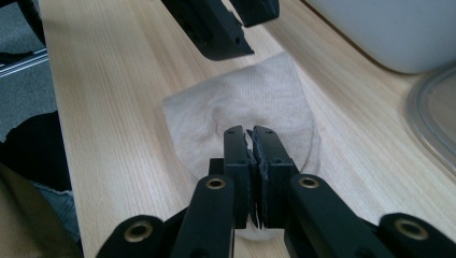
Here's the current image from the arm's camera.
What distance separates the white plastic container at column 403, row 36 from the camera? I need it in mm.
140 mm

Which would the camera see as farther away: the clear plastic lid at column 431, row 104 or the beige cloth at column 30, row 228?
The beige cloth

